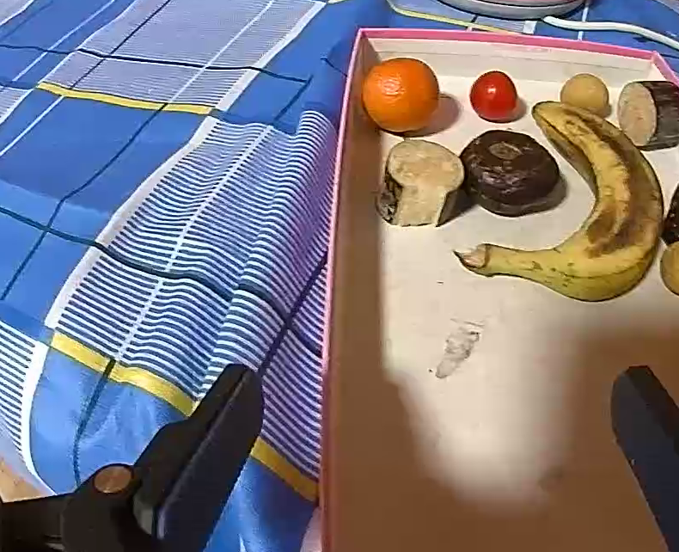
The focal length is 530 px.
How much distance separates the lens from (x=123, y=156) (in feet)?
0.881

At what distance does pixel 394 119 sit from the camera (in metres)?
0.245

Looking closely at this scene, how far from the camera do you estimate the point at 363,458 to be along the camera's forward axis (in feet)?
0.541

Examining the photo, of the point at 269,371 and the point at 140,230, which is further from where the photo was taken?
the point at 140,230

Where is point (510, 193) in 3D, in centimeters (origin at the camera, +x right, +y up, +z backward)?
(7.0, 3.4, -20.9)

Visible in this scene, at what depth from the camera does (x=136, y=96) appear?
1.007 feet

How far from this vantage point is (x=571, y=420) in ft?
0.545

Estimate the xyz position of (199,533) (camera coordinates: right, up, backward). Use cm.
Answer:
(-2.6, -4.4, -8.2)

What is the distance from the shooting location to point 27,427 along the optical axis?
0.190 metres

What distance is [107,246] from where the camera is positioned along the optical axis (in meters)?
0.225

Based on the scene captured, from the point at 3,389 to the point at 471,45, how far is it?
30.1 centimetres

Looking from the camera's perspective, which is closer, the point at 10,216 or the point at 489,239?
the point at 489,239

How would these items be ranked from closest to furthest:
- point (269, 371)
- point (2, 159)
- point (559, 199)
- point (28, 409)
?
1. point (269, 371)
2. point (28, 409)
3. point (559, 199)
4. point (2, 159)

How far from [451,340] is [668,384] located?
0.281 feet

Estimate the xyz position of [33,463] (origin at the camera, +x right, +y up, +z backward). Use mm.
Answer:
(-135, -82, -191)

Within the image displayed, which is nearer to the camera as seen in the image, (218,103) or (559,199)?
(559,199)

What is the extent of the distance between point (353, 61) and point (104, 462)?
0.216m

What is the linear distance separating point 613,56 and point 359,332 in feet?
0.738

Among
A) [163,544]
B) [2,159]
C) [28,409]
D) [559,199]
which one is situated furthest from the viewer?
[2,159]

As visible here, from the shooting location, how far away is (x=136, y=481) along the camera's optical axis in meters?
0.080

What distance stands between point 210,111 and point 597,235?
21.8 centimetres

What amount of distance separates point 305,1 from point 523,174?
25.7cm

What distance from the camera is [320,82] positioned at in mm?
269
